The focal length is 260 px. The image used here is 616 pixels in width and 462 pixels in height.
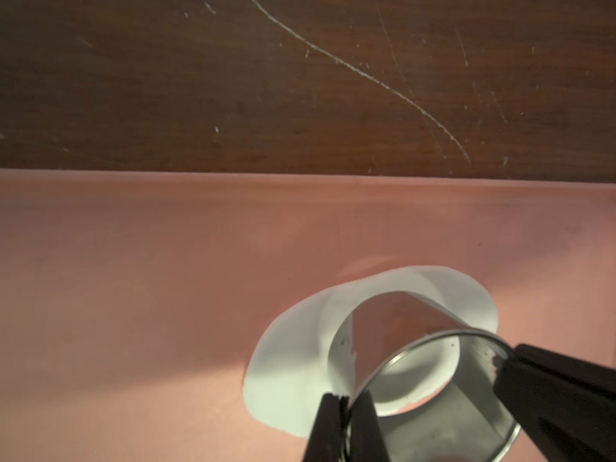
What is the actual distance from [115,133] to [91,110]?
0.010 metres

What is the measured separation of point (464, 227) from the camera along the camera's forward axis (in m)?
0.137

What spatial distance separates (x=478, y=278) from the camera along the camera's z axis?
0.459 ft

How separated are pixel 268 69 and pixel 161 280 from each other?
96 mm

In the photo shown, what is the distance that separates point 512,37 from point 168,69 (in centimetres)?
17.3

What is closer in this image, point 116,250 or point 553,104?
point 116,250

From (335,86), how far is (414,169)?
55mm

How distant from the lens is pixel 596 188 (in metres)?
0.150

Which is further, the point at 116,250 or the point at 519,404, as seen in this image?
the point at 116,250

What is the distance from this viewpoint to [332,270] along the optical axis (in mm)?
126

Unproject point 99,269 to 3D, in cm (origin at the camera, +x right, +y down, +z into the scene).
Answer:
(-8.2, 1.5, 11.0)

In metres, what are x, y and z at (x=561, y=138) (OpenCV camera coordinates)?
(0.154, -0.053, 0.147)

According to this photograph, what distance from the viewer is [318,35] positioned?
0.121 m

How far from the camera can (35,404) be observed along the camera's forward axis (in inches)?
4.27

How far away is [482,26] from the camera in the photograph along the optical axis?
0.439ft

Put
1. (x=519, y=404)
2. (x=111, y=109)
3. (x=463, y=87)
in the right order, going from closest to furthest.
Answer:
1. (x=519, y=404)
2. (x=111, y=109)
3. (x=463, y=87)

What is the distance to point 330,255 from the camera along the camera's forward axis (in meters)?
0.125
